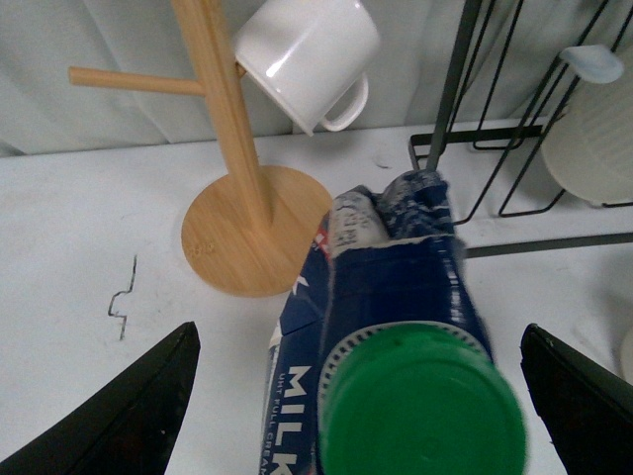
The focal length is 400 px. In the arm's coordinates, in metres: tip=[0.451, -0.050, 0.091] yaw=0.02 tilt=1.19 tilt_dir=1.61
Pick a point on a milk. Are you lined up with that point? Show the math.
Milk: pixel (395, 335)
Where the gripper would land if lowered vertically: (351, 326)
Gap right in the image: about 0.003 m
Gap up in the image: about -0.021 m
Image right, in the arm's axes = (cos(yaw), sin(yaw)) = (cos(0.02), sin(0.02)) = (1.000, 0.020)
Image up, in the arm's axes = (-sin(yaw), cos(yaw)) = (-0.020, 1.000)
Move = gap right * image right + gap up * image up = 0.003 * (1.000, 0.020) + (-0.021) * (-0.020, 1.000) = (0.003, -0.021) m
Target = tip + move = (0.451, -0.050) + (0.003, -0.021) = (0.454, -0.071) m
Distance to move = sqrt(0.003^2 + (-0.021)^2) = 0.021 m
Lined up (within 0.02 m)? 0.021 >= 0.02, so no
